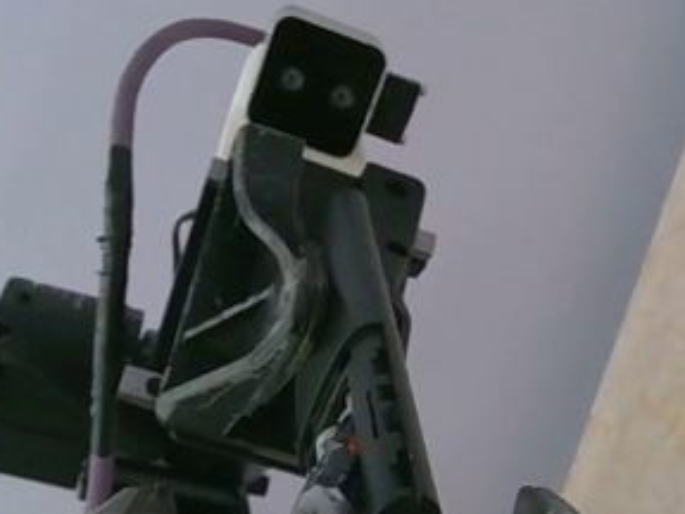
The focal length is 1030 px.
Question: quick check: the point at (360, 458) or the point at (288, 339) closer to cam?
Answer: The point at (360, 458)

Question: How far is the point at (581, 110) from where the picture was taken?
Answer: 84.2 cm

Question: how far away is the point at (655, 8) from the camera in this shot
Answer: 86.4 cm

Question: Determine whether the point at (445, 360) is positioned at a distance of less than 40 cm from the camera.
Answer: No

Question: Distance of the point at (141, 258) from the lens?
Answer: 75.5 cm

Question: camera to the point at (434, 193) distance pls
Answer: 81.1 cm

